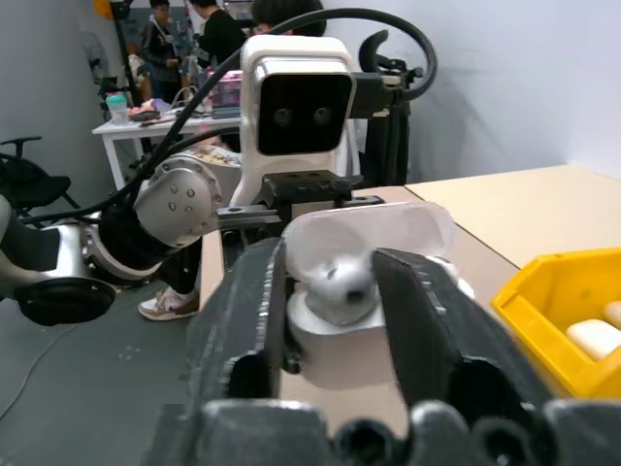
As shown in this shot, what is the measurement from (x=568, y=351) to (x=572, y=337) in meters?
0.043

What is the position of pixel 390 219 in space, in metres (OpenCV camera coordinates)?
(0.026, -0.003, 0.115)

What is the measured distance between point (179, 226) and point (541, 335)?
302mm

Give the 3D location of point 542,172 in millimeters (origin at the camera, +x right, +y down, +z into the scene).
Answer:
(506, -125, 806)

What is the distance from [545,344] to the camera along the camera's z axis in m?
0.311

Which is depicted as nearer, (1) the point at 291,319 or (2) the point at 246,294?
(2) the point at 246,294

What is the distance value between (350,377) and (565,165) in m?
0.908

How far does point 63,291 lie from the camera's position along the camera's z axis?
10.67 inches

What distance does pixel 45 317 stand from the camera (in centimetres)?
28.1

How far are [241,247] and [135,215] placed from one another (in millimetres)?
140

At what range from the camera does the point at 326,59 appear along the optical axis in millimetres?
163

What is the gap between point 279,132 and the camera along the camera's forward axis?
0.169 m

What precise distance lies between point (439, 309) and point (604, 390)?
296 mm

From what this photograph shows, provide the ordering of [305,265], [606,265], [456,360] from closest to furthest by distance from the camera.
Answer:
[456,360] → [305,265] → [606,265]

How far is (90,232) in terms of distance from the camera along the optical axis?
0.277 m

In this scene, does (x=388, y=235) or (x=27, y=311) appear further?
(x=27, y=311)

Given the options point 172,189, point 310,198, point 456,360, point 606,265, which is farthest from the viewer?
point 606,265

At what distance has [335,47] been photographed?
0.551 feet

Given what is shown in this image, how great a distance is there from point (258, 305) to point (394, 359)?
37 mm

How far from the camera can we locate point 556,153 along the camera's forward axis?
826mm

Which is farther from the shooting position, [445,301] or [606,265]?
[606,265]

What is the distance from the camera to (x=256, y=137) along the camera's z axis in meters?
0.170

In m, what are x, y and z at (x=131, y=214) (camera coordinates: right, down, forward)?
(-0.121, -0.012, 0.268)
